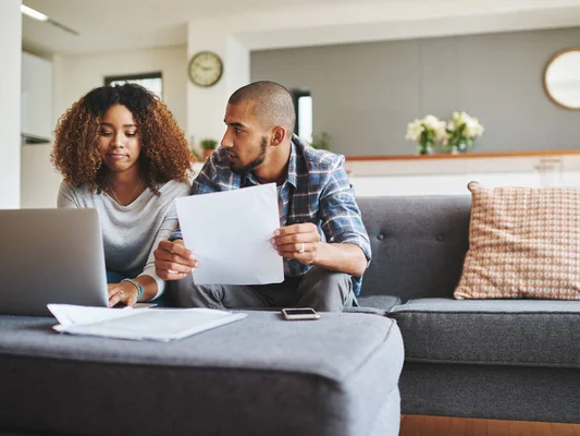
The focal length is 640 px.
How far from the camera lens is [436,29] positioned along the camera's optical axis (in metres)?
6.14

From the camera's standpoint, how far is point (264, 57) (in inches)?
268

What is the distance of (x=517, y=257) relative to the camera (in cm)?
201

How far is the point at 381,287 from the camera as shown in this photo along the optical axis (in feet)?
7.33

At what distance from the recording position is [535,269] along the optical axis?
1.97 meters

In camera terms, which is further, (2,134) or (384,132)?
(384,132)

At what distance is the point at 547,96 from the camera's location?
6.10 m

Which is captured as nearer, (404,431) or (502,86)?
(404,431)

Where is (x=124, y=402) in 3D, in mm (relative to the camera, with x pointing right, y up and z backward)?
(-255, -284, -987)

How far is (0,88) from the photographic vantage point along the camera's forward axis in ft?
11.2

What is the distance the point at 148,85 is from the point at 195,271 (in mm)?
6347

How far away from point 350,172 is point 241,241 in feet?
15.1

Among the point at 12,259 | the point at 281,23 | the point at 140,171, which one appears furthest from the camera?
the point at 281,23

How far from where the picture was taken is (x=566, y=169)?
18.5 ft

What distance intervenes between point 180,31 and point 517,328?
231 inches

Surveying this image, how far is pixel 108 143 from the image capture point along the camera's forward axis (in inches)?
78.7

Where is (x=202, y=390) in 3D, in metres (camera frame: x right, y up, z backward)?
(-0.13, -0.25, -0.95)

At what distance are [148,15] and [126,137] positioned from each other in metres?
4.60

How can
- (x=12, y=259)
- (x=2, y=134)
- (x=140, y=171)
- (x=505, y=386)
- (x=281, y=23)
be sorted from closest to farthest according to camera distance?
(x=12, y=259) < (x=505, y=386) < (x=140, y=171) < (x=2, y=134) < (x=281, y=23)

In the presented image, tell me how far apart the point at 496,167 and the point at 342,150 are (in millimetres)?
1581

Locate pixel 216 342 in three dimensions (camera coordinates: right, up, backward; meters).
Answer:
(-0.12, -0.20, -1.04)

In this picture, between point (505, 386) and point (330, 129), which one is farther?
point (330, 129)

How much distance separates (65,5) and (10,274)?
16.9ft
